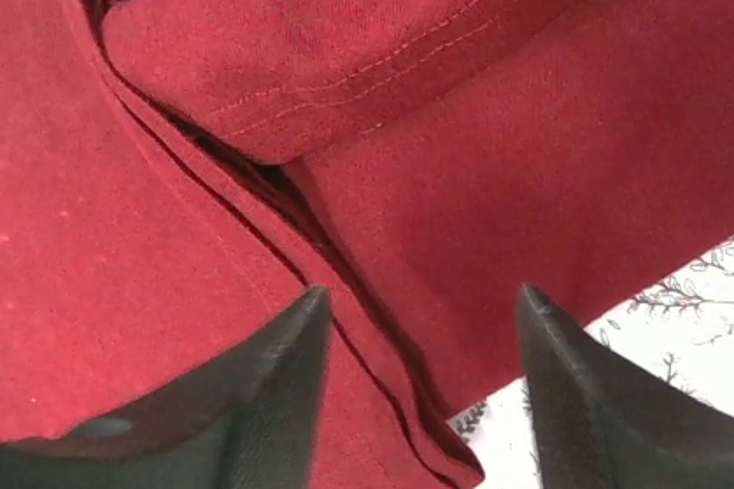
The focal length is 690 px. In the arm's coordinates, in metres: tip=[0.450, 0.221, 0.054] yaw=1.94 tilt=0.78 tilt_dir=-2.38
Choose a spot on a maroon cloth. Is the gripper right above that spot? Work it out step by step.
Maroon cloth: at (421, 48)
Where the gripper would land: (468, 268)
Gap right in the picture ≈ -0.004 m
Gap up in the picture ≈ 0.054 m
Picture right, in the arm's axes = (cos(yaw), sin(yaw)) = (cos(1.94), sin(1.94)) = (-0.361, 0.933)
Picture up, in the arm's axes = (-sin(yaw), cos(yaw)) = (-0.933, -0.361)
Move = gap right × picture right + gap up × picture up = -0.004 × (-0.361, 0.933) + 0.054 × (-0.933, -0.361) = (-0.049, -0.023) m
Target = tip + move = (0.450, 0.221) + (-0.049, -0.023) = (0.401, 0.198) m
Distance to move = √((-0.049)² + (-0.023)²) = 0.054 m
Lined up (within 0.02 m)? 0.054 ≥ 0.02, so no
